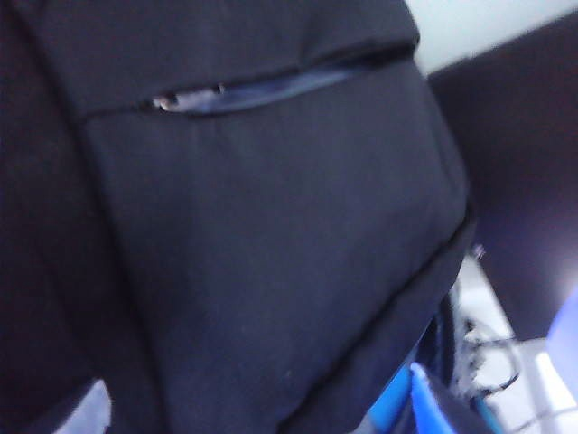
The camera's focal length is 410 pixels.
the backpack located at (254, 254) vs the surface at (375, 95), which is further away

surface at (375, 95)

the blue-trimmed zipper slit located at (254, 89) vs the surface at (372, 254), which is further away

surface at (372, 254)

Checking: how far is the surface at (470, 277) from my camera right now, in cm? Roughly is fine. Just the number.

71

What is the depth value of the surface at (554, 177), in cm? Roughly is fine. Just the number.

46

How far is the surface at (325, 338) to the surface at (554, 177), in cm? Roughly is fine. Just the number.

41

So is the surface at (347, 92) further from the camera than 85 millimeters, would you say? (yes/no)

yes

